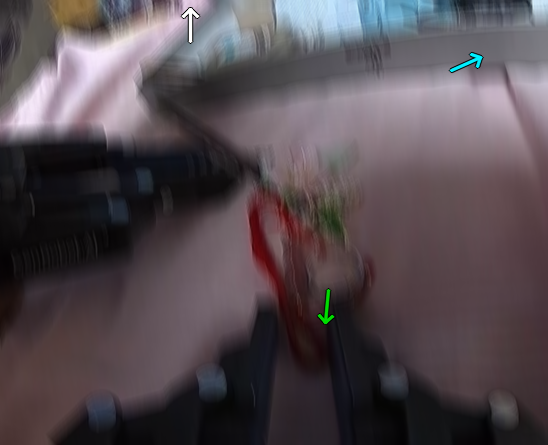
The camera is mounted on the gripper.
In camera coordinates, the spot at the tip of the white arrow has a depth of 39 cm.
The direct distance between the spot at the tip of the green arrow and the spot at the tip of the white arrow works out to 42 cm.
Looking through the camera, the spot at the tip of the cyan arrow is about 14 cm away.
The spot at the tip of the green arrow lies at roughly 11 cm from the camera.
